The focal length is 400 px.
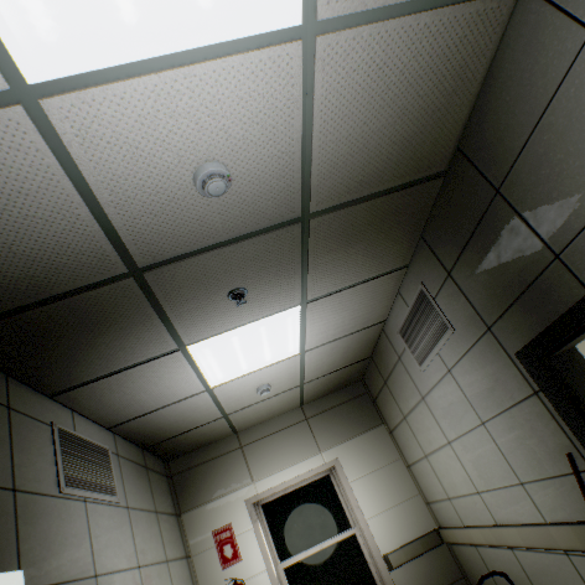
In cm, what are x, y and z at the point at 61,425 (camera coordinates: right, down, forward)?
(-166, 97, 284)

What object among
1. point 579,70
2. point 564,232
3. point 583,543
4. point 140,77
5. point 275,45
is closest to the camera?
point 140,77

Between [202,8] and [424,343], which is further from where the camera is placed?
[424,343]

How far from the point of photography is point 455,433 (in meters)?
3.63

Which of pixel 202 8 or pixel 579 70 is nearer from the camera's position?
pixel 202 8

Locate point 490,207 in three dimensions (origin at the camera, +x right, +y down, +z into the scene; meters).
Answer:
(1.15, -0.49, 2.32)

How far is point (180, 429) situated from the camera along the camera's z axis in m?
4.48

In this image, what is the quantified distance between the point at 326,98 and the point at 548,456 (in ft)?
8.39

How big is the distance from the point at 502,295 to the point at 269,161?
1640 mm

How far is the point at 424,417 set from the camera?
4180 millimetres

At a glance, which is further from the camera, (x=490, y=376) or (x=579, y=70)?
(x=490, y=376)

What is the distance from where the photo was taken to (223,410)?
4.59 meters

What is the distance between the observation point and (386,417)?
5.43 m

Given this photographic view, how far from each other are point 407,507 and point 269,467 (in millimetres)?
1880

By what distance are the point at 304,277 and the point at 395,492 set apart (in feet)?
12.4

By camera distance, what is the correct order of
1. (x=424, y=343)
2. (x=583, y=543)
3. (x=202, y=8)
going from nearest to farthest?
(x=202, y=8)
(x=583, y=543)
(x=424, y=343)

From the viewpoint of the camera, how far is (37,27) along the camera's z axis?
3.97 ft

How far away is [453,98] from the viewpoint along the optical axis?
2.07 m

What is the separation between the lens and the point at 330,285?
3.14m

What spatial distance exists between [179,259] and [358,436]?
168 inches

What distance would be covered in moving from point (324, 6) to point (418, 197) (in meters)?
1.44

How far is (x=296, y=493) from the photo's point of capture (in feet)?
17.4

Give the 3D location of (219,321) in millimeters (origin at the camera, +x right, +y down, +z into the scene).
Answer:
(-530, 223, 2926)
